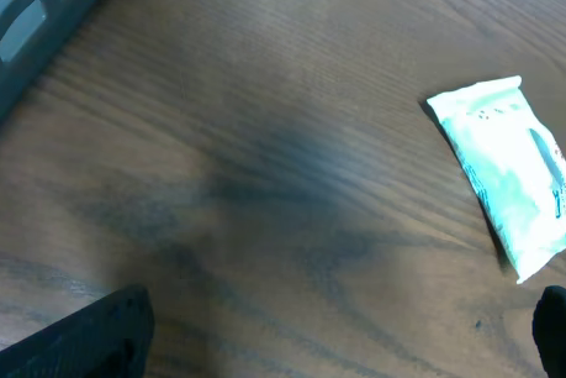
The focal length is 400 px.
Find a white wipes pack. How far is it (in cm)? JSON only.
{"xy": [512, 159], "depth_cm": 24.5}
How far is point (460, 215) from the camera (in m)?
0.248
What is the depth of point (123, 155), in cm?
18.3
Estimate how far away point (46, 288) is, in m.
0.156
